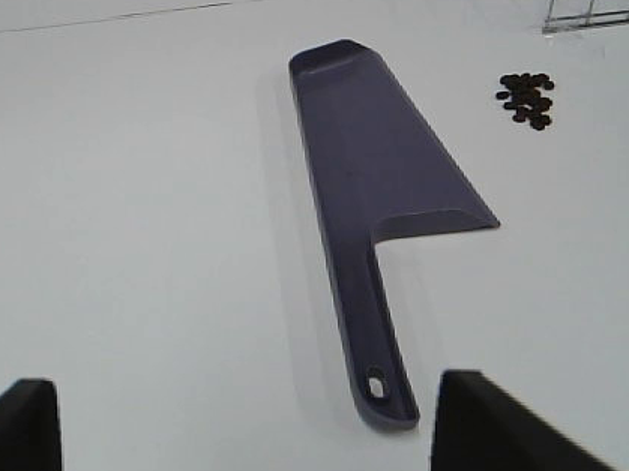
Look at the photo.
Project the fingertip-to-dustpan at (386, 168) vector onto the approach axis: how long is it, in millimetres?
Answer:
393 mm
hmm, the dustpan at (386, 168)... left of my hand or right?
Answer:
right
